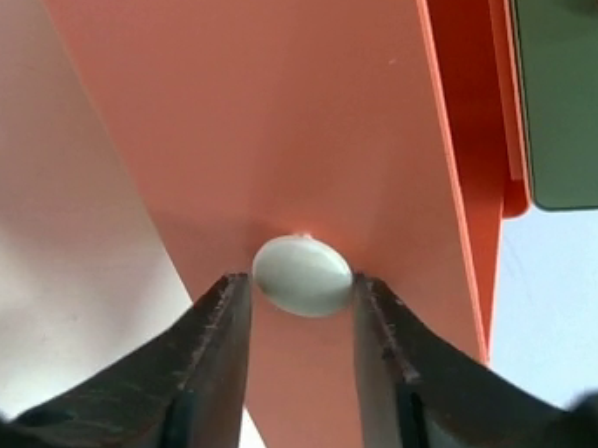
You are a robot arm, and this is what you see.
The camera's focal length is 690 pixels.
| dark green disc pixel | Not in this picture. |
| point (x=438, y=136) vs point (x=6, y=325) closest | Point (x=438, y=136). |
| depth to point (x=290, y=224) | 14.2 centimeters. |
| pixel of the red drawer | (x=255, y=40) |
